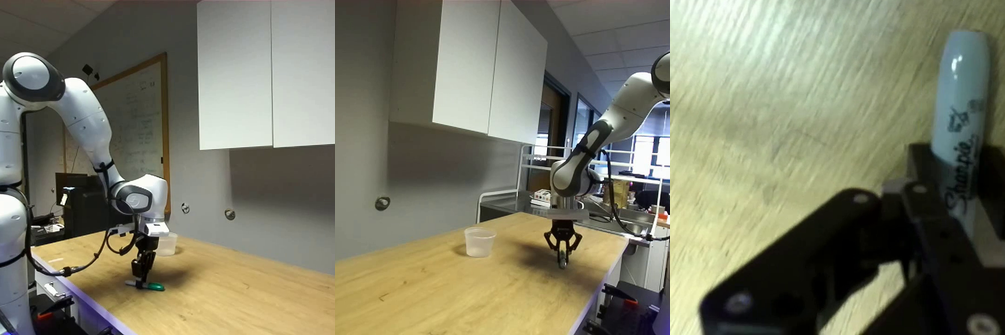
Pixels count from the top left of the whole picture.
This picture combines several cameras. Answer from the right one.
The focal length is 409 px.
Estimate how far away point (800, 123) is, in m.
0.180
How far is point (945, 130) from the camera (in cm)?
16.0
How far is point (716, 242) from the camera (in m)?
0.198
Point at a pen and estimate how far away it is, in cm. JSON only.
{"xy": [964, 73], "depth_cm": 15.6}
